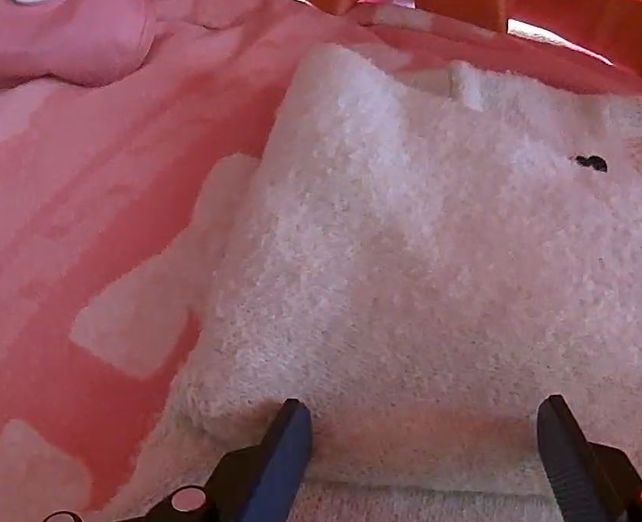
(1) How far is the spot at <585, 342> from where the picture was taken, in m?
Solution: 0.124
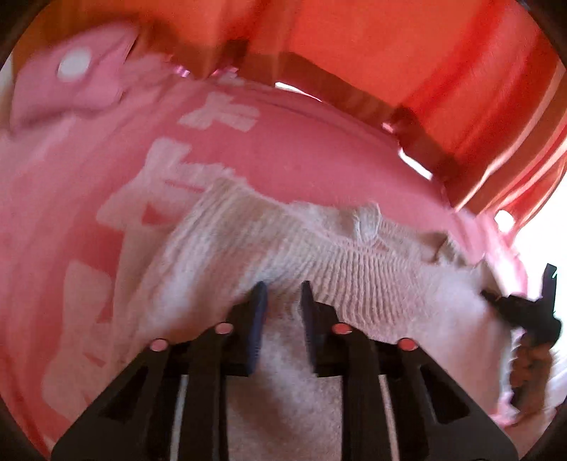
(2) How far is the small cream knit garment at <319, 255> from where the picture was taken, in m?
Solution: 0.158
